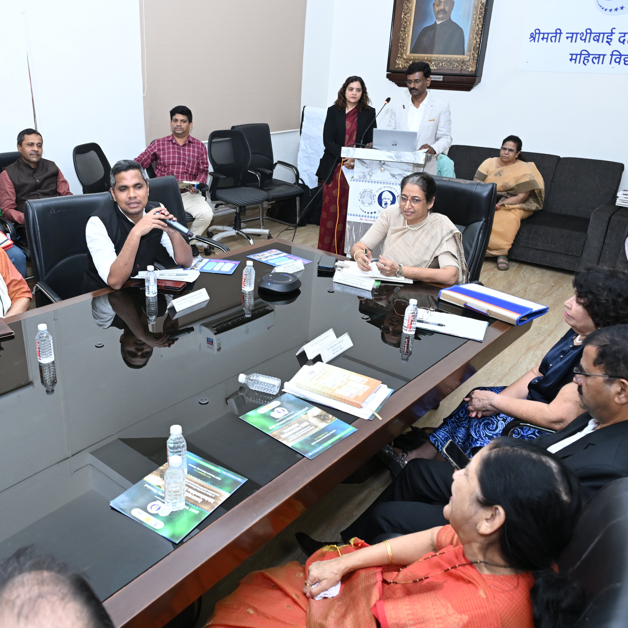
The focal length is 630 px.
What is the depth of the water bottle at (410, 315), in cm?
246.6
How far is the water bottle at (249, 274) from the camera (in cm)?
288.8
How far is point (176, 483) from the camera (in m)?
1.513
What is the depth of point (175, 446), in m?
1.637
